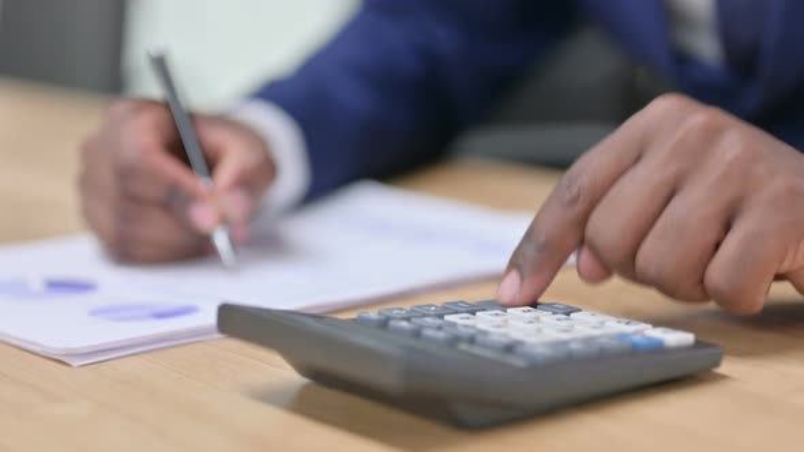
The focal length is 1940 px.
Prompt: Using depth, how far is the pen at (192, 151) from the calculator at (476, 354)?
Response: ~14 in

Prompt: Where along the depth axis is the calculator, counting from the camera?
Response: ~27 in

Prompt: Tell me the distance between the camera and the pen at (192, 151).
Response: ~39 in

Prompt: How far off is the spot at pixel (314, 159) from whoever took this picture?
Response: ~46 in

Prompt: How far away does the spot at pixel (153, 119) sit from the point where this was shot?
Response: ~41 in

Prompt: does the spot at pixel (653, 121) sit further than 20 in away from the lens
Response: yes

